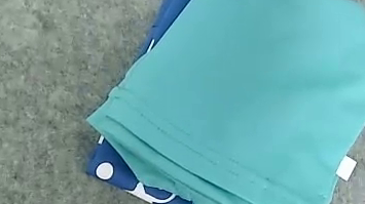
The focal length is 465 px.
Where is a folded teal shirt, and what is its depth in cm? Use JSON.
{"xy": [256, 119], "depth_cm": 27.5}
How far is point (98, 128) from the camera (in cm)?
25.5
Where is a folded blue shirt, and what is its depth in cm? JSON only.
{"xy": [120, 168], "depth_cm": 27.4}
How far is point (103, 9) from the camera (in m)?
0.285
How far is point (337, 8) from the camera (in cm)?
28.6
